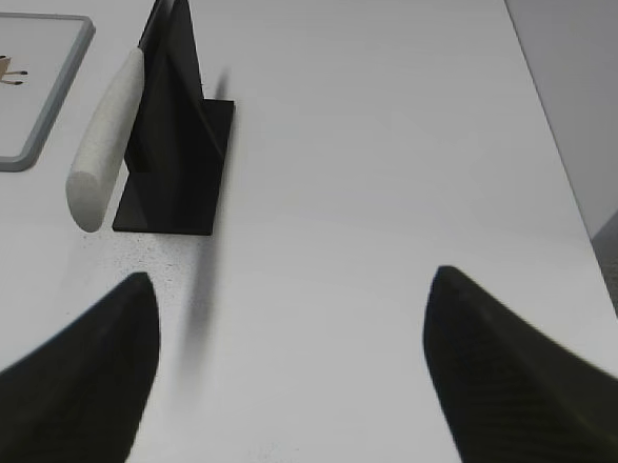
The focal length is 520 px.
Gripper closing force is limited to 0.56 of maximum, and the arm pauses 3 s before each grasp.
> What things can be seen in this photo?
A white table, a black stand, a long whitish rounded object, part of a gray-rimmed tray with a small tan item, and two dark gripper fingers are in view.
> does the surface at (331,361) exceed 10 inches in distance from the camera
Return a boolean.
True
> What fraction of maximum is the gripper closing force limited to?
0.56 of maximum
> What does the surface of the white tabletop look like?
Plain white with tiny specks
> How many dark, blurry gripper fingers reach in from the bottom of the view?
There are two gripper fingers.
